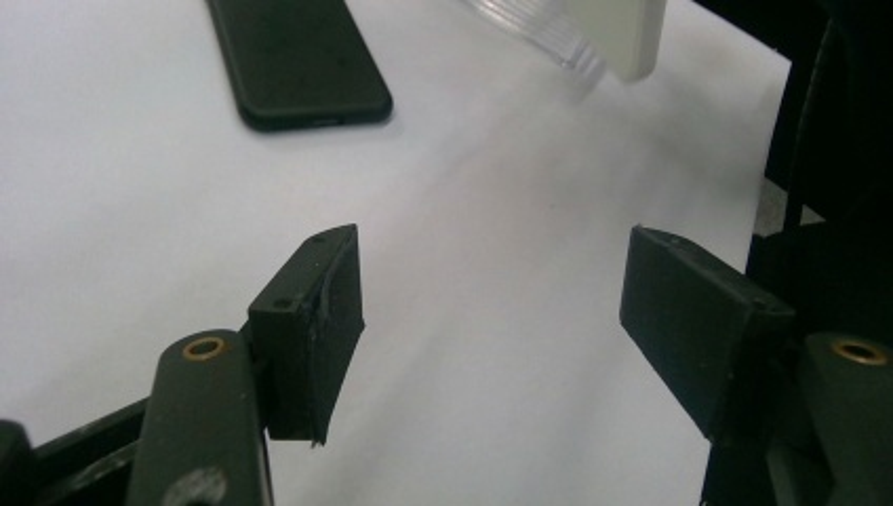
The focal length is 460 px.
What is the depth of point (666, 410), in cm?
19.9
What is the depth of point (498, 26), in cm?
32.3
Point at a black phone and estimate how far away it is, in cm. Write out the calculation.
Location: (306, 76)
Edges: (227, 66), (370, 54)
Size in pixels = sqrt((370 - 227)**2 + (66 - 54)**2) = 144 px
Physical size ~ 7.4 cm
Depth = focal length * physical size / size in pixels = 460 * 7.4 / 144 = 23.6 cm
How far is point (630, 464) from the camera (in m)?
0.181
